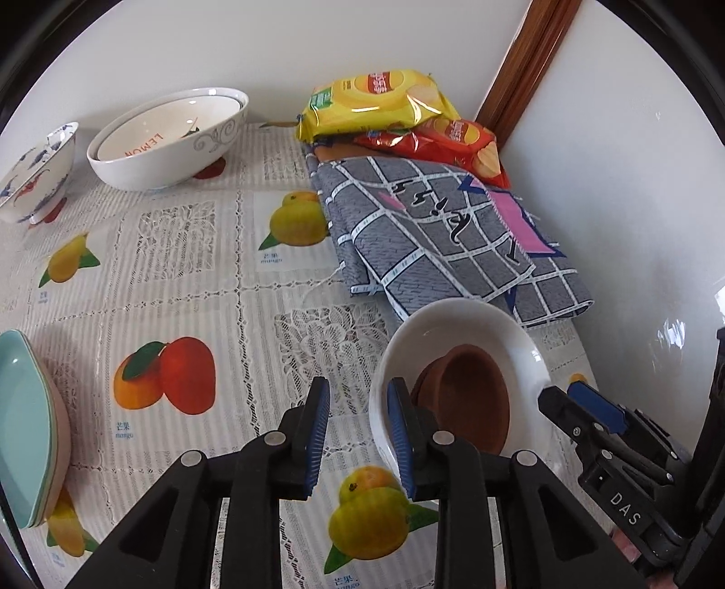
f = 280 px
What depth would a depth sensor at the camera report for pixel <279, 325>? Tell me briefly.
It's roughly 186mm from the lens.

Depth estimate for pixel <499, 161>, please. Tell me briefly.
Looks like 283mm.

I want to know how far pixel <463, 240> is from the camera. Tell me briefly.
About 232mm.

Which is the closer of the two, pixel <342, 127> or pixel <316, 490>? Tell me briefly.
pixel <316, 490>

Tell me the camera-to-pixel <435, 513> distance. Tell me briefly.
148mm or so.

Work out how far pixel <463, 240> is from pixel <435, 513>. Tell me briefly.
220mm or so.

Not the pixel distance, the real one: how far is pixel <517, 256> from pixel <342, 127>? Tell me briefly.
235mm

